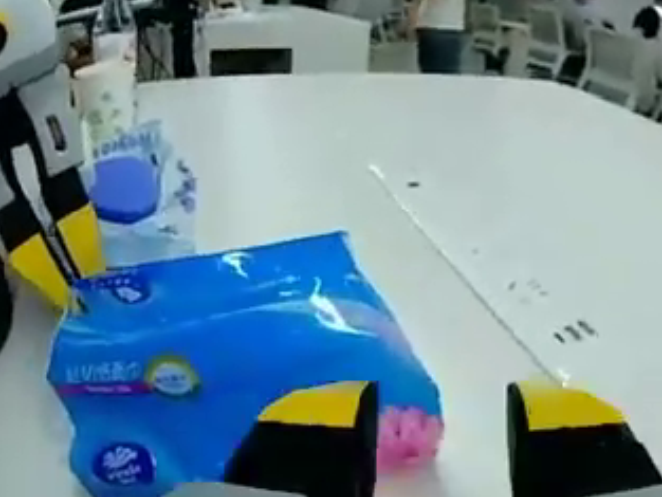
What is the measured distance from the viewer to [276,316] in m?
0.143

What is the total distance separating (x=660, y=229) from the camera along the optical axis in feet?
1.023

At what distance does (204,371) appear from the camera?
133 millimetres

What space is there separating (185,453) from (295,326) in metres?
0.058

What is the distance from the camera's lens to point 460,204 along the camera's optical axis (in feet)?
1.157

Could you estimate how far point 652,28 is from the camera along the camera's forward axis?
2.313 meters

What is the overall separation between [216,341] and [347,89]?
612 mm

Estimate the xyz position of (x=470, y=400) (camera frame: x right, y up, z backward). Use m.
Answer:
(0.060, -0.071, -0.188)

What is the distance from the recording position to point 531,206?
35.1cm

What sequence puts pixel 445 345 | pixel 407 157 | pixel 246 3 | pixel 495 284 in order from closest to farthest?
pixel 445 345 < pixel 495 284 < pixel 407 157 < pixel 246 3

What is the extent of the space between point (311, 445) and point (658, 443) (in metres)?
0.168

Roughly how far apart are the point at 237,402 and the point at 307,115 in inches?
18.55

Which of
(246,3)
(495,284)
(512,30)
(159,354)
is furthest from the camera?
(512,30)

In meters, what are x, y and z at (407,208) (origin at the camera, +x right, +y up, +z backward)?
(0.060, 0.031, -0.346)

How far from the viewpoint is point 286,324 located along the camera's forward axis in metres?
0.142

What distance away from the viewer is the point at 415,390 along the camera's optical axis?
0.143m

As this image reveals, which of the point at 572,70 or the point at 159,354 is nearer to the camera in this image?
the point at 159,354

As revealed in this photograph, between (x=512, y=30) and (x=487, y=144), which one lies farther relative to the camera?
(x=512, y=30)

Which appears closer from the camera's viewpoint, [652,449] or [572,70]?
[652,449]

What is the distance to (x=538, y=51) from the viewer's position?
325.7cm

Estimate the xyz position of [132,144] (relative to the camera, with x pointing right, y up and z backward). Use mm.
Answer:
(-199, 92, -399)

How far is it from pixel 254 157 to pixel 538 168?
291 millimetres

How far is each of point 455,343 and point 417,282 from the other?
5.4cm
